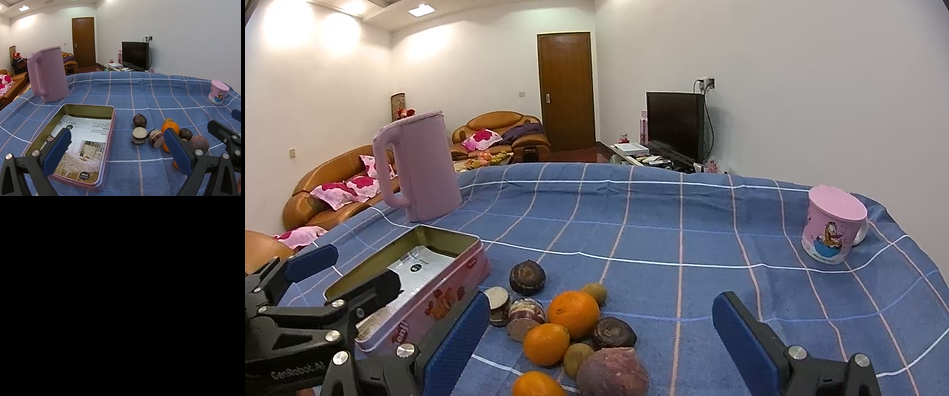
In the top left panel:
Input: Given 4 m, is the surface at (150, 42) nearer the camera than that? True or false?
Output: True
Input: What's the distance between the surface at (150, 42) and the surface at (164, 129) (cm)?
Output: roughly 171.9 cm
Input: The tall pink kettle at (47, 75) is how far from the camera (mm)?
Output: About 349 mm from the camera.
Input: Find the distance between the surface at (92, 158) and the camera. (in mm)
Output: Its depth is about 197 mm.
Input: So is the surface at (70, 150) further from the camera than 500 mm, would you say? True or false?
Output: False
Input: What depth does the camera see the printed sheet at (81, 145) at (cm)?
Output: It's about 22.1 cm away.
